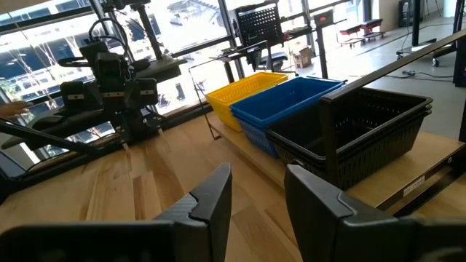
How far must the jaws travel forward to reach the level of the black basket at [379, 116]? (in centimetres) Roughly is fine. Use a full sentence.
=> In the pointing direction, the distance still to close between the jaws and the black basket at [379, 116] is 21 centimetres.
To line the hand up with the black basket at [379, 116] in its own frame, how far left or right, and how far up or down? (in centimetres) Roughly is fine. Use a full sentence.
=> It's 18 centimetres right and 4 centimetres down in the gripper's frame.
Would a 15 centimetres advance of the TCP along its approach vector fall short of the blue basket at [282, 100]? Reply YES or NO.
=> YES
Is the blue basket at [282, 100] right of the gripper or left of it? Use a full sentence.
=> Measured against the claw, the blue basket at [282, 100] lies right.
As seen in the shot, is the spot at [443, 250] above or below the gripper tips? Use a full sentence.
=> The spot at [443, 250] appears below the gripper tips in the shot.
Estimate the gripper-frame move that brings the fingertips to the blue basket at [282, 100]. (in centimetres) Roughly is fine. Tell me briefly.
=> You'd move 7 centimetres right, 5 centimetres down and 35 centimetres forward.
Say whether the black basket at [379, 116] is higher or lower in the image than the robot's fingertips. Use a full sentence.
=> In the image, the black basket at [379, 116] appears higher than the robot's fingertips.
